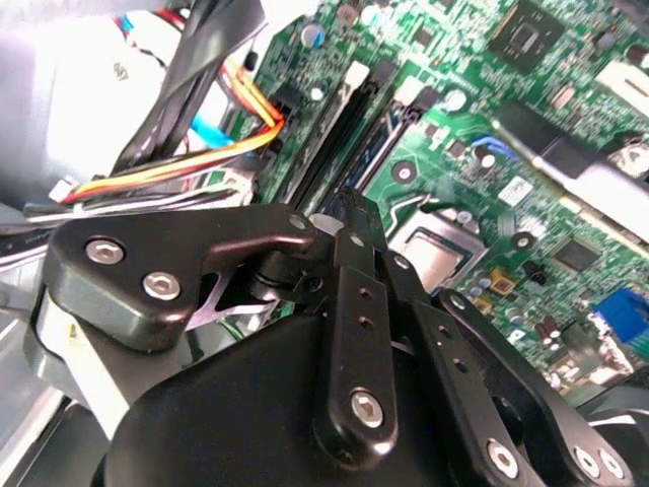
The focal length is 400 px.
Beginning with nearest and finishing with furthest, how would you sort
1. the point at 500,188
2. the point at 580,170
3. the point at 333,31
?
the point at 580,170
the point at 333,31
the point at 500,188

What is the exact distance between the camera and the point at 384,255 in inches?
5.20

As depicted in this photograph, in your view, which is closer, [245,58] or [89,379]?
[89,379]

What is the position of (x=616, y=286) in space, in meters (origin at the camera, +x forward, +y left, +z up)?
(0.220, -0.162, -0.026)

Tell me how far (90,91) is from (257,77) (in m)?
0.09

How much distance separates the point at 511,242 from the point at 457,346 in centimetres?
13.4

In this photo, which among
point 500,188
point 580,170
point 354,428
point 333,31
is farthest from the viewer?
point 500,188

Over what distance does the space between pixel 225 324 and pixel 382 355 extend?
0.19 m

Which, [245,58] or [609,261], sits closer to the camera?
[245,58]

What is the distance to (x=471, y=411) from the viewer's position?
7.4cm

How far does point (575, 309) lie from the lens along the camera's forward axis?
0.23 metres

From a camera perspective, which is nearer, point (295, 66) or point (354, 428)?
point (354, 428)

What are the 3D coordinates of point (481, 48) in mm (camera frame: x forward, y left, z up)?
(159, -63, 77)

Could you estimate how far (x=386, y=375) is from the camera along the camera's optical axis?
2.94 inches

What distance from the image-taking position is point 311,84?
0.17 metres

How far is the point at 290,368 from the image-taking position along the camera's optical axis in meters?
0.07

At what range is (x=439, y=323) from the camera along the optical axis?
0.329ft

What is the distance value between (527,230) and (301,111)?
128mm

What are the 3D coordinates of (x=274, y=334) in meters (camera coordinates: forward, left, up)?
(0.081, 0.010, -0.019)

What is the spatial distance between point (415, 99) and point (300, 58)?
0.165 feet

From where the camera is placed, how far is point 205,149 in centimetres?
15.4

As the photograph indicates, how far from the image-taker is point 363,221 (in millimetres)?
148
